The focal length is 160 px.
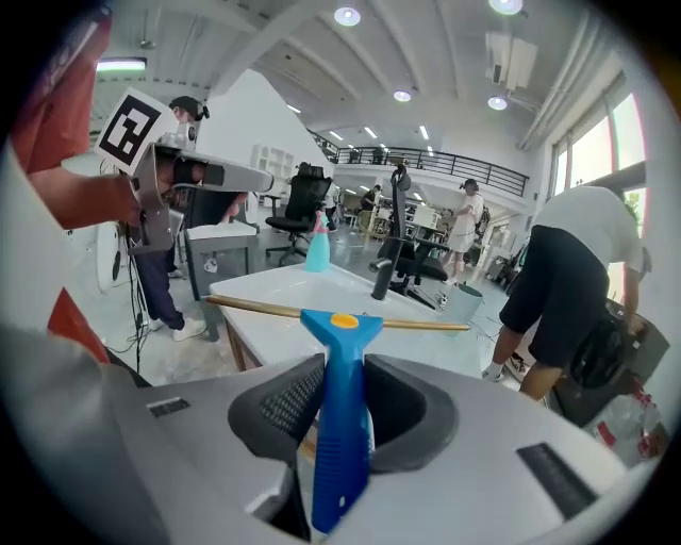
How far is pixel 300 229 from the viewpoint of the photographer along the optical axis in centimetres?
159.9

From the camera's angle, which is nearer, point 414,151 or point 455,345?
point 455,345

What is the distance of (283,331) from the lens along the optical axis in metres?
0.296

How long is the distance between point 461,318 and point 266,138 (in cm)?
471.9

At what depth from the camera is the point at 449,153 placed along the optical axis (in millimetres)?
4292

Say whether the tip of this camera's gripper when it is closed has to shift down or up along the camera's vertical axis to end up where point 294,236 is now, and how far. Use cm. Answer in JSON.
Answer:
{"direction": "up", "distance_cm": 51.4}

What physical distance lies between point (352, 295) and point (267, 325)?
25.5 centimetres

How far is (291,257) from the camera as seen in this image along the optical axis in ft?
6.877

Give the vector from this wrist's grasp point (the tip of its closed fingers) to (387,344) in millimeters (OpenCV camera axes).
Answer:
(100, 95, 217)

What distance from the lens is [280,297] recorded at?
392 millimetres

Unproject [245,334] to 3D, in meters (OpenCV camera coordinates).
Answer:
(-0.186, 0.111, 0.263)

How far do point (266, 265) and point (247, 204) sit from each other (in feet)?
4.436

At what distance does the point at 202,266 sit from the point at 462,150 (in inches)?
287.30

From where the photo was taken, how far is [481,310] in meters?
1.818

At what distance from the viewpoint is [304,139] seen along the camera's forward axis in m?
3.720

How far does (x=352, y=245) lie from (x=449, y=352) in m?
3.351

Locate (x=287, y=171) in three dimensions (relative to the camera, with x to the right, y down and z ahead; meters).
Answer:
(-1.527, -2.789, 3.762)

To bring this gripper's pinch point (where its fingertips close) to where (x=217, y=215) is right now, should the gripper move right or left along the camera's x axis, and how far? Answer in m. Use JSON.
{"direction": "left", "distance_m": 0.150}

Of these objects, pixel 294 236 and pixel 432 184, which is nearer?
pixel 294 236

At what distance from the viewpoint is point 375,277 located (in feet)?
6.897

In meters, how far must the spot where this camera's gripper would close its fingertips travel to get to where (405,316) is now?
0.371

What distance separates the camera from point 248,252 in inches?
40.12

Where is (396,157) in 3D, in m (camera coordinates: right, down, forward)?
(2.091, -4.786, 5.471)

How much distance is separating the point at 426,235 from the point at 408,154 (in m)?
5.871

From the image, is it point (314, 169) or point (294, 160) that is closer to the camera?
point (314, 169)

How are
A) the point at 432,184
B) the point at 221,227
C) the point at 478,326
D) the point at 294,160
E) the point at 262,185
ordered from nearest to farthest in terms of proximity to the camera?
the point at 262,185, the point at 221,227, the point at 478,326, the point at 294,160, the point at 432,184

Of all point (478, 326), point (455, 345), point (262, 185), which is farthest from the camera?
point (478, 326)
